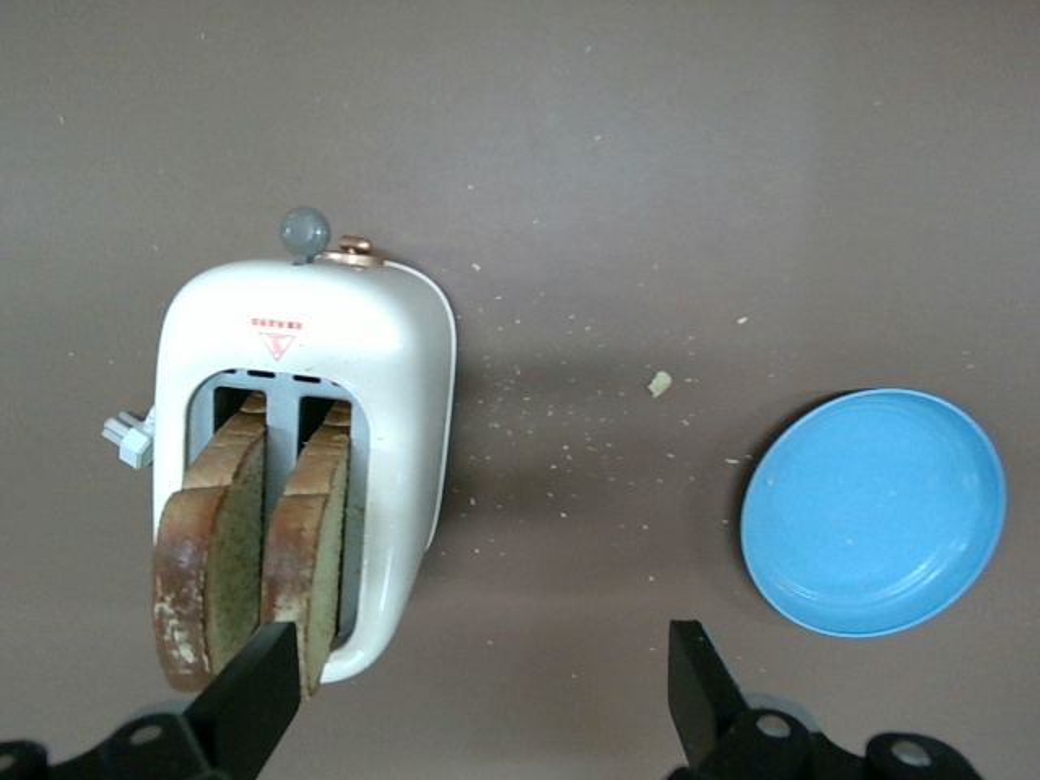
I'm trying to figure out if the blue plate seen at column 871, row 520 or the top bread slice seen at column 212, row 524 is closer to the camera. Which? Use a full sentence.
The nearer to the camera, of the blue plate seen at column 871, row 520 and the top bread slice seen at column 212, row 524, is the top bread slice.

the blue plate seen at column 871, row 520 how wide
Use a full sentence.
Edge to edge, the blue plate seen at column 871, row 520 spans 198 mm.

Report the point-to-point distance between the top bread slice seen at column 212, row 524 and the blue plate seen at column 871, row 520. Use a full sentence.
The distance separating the top bread slice seen at column 212, row 524 and the blue plate seen at column 871, row 520 is roughly 463 mm.

